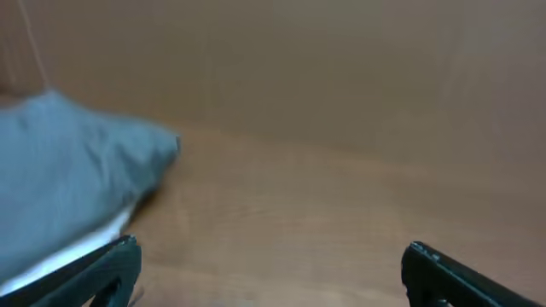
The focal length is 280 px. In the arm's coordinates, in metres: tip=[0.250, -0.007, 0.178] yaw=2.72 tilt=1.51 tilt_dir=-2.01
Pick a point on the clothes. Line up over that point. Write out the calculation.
Clothes: pixel (68, 182)
Where the gripper would land: below the picture
Error right in the picture ≈ -0.174 m
Error up in the picture ≈ 0.146 m
Picture right, in the arm's axes = (cos(yaw), sin(yaw)) = (cos(2.72), sin(2.72)) = (-0.912, 0.409)
Picture up, in the arm's axes = (-sin(yaw), cos(yaw)) = (-0.409, -0.912)
Move = error right × picture right + error up × picture up = -0.174 × (-0.912, 0.409) + 0.146 × (-0.409, -0.912) = (0.099, -0.204) m
Target = tip + move = (0.250, -0.007) + (0.099, -0.204) = (0.349, -0.211) m
Distance to move = √(0.099² + (-0.204)²) = 0.227 m
Lined up before moving (within 0.02 m)? 0.227 ≥ 0.02, so no
